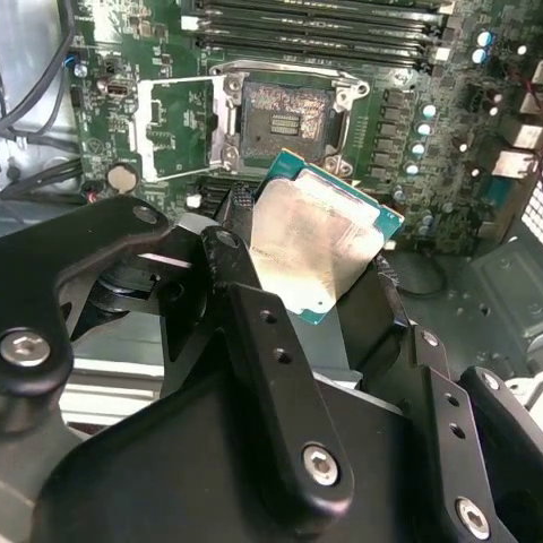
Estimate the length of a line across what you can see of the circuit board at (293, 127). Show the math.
True span: about 28.4 cm
Edges: (79, 127), (498, 127)
Apparent span = 498 - 79 = 419 px
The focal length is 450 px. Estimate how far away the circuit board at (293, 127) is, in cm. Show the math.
Distance from the camera = focal length * true span / apparent span = 450 * 28.4 / 419 = 30.5 cm
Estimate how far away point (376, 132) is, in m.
0.30
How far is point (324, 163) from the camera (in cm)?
31.2
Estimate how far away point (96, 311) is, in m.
0.10
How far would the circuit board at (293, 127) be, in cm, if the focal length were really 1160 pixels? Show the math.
Distance from the camera = focal length * true span / apparent span = 1160 * 28.4 / 419 = 78.6 cm
